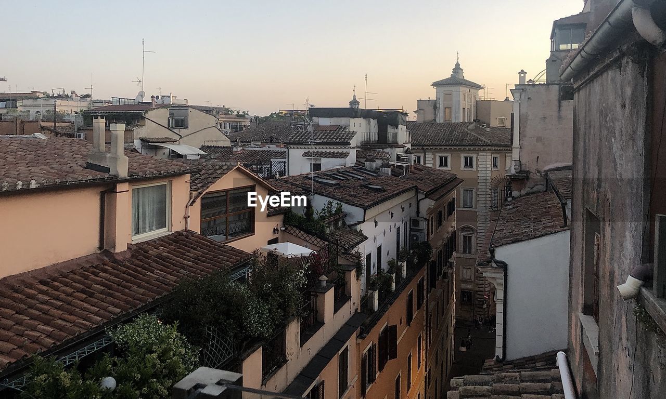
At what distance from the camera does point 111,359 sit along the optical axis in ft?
19.0

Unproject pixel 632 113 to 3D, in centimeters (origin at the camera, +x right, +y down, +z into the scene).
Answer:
(214, -62, 402)

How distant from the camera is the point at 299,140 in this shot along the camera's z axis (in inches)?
994

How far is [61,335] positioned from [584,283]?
18.6 feet

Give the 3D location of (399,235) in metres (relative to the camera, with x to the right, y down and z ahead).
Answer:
(2.43, 1.29, 20.39)

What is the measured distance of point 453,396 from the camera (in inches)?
299

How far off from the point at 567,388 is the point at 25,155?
8.31 metres

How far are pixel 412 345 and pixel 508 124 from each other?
4235 centimetres

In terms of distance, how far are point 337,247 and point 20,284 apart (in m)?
7.54

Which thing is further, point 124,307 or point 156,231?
point 156,231

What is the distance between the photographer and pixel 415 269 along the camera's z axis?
2056 centimetres

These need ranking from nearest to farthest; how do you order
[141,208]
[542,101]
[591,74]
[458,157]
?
1. [591,74]
2. [141,208]
3. [542,101]
4. [458,157]

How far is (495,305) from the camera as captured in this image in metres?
37.5

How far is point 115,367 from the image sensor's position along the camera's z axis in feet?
18.6

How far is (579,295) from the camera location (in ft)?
21.2

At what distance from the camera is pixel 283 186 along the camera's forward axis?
16.2 m

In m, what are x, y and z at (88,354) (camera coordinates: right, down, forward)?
(-2.66, 1.68, 6.11)

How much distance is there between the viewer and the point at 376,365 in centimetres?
1520

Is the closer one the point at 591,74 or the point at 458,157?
the point at 591,74

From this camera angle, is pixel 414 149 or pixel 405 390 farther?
pixel 414 149

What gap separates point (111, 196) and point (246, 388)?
604 cm

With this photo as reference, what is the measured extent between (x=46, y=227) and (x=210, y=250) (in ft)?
9.79

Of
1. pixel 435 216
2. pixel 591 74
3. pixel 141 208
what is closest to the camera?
pixel 591 74
